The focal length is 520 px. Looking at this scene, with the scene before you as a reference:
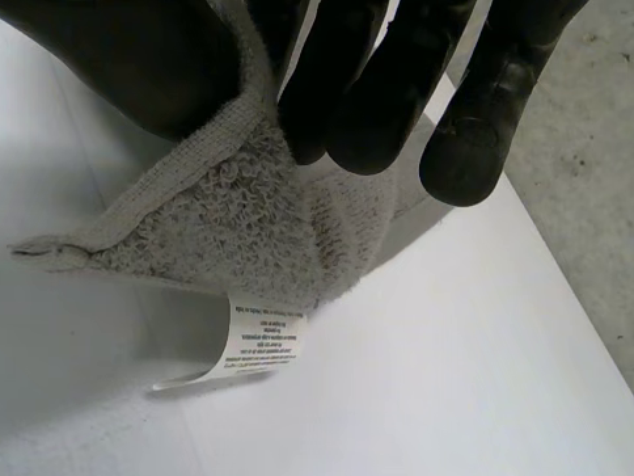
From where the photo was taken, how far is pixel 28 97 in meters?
0.177

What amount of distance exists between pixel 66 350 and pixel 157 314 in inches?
1.34

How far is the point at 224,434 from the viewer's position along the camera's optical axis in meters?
0.176

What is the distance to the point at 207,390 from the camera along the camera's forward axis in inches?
7.05

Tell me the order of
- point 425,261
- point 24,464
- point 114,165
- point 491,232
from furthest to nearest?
1. point 491,232
2. point 425,261
3. point 114,165
4. point 24,464

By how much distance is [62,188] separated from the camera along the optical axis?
0.172 meters

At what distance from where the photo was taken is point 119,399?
0.510 ft

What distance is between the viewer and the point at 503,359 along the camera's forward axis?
36.5 cm

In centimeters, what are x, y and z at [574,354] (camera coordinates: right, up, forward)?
(23.7, -10.7, 49.2)

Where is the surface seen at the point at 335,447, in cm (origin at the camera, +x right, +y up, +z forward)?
(0.7, -8.3, 21.0)

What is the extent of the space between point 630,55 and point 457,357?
427 millimetres

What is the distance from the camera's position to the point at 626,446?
0.476m

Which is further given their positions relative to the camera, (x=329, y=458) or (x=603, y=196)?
(x=603, y=196)

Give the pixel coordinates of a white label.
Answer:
[262, 342]

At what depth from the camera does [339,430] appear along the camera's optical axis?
8.53 inches

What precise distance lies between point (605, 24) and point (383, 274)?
17.64 inches

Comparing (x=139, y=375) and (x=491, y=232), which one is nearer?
(x=139, y=375)

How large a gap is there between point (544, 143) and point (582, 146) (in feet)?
0.131
